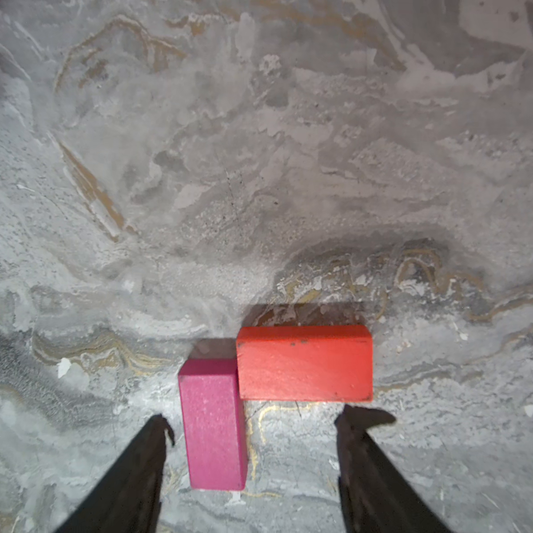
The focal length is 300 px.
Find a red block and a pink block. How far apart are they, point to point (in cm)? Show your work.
Red block: at (298, 363), depth ≈ 13.4 cm
Pink block: at (212, 409), depth ≈ 14.3 cm
Gap in the image plane ≈ 4.6 cm
Depth gap = 14.3 − 13.4 = 0.9 cm
Distance = √(gap in the image plane² + depth gap²) = √(4.6² + 0.9²) = 4.7 cm
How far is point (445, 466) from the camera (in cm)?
15.0
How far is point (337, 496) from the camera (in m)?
0.160
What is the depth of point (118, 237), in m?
0.150
